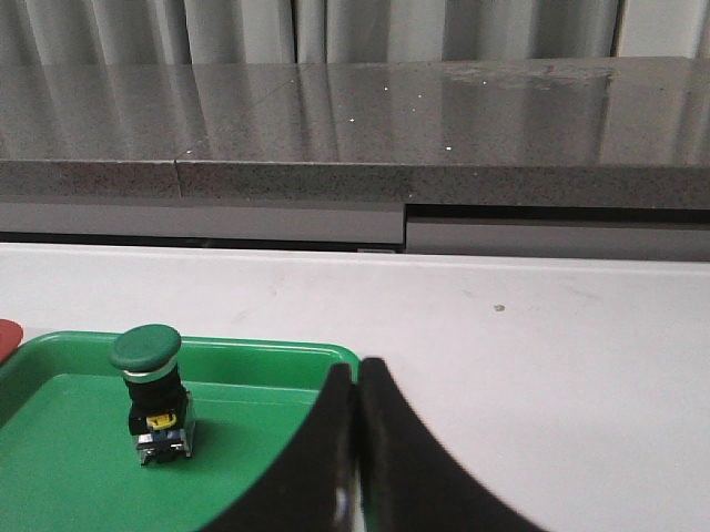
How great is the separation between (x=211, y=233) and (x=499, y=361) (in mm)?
330

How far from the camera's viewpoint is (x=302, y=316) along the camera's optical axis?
460 mm

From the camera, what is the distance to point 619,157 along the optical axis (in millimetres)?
492

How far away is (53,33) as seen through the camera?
3.610 feet

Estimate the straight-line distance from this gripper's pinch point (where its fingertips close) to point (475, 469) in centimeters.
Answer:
23.2

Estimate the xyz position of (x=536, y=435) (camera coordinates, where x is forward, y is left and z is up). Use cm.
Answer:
(33.9, -11.4, -11.2)

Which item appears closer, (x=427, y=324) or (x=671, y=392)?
(x=671, y=392)

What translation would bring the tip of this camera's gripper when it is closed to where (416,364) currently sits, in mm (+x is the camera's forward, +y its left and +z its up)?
(285, -45, -50)

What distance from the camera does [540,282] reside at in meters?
0.495

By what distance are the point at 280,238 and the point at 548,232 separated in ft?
0.882

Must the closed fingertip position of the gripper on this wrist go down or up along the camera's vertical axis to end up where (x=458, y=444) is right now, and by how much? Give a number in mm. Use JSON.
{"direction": "down", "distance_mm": 85}

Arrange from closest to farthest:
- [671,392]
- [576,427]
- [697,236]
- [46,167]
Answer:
1. [576,427]
2. [671,392]
3. [697,236]
4. [46,167]

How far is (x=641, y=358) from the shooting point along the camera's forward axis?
0.398 m

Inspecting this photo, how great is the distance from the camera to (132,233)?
594 millimetres

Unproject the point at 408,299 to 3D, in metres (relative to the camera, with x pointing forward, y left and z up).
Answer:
(0.478, -0.050, -0.041)

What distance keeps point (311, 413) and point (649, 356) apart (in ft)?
1.264

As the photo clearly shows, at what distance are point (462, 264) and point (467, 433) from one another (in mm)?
217

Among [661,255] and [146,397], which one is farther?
[661,255]

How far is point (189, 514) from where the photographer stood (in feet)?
0.967

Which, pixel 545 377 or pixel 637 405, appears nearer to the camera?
pixel 637 405

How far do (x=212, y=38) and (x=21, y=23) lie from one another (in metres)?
0.410

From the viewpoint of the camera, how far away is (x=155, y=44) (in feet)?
3.625

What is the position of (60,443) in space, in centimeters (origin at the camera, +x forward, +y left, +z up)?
(34.2, 18.0, -11.8)

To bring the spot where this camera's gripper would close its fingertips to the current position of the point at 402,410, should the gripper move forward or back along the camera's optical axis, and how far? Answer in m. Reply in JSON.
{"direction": "back", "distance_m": 0.027}

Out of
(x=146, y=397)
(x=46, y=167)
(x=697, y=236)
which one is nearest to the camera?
(x=146, y=397)

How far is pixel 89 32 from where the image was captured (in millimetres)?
1112

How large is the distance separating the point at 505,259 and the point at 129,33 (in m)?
0.927
